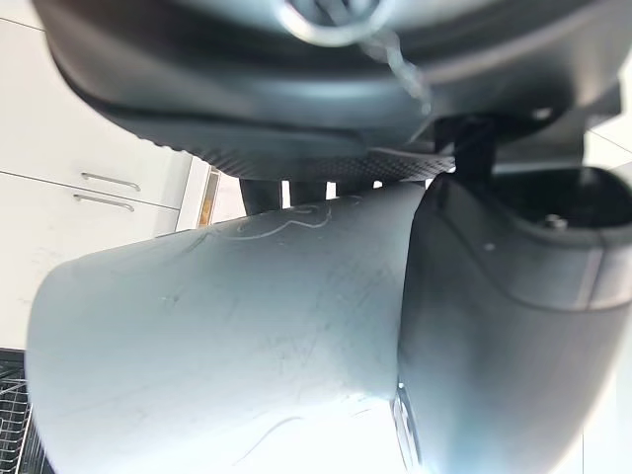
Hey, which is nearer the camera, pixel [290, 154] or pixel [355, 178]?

Pixel [290, 154]

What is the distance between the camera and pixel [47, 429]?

62 millimeters

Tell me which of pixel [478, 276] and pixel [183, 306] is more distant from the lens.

Pixel [183, 306]

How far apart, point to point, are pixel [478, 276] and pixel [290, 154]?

44 millimeters

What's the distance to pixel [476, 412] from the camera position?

55 millimeters

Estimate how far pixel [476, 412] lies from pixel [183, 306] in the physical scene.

65 millimeters

